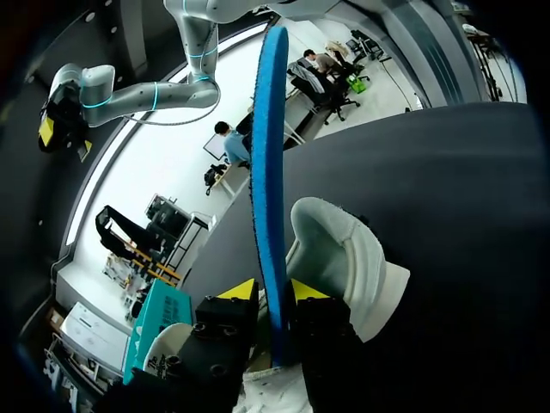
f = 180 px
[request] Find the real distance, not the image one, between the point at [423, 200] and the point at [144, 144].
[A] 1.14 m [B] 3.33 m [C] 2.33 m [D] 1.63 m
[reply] B
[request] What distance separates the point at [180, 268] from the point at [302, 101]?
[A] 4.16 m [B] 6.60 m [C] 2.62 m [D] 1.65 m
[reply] A
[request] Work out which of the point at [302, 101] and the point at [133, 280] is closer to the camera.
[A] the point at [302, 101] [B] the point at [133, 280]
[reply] B
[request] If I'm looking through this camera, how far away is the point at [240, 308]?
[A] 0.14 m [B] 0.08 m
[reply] B
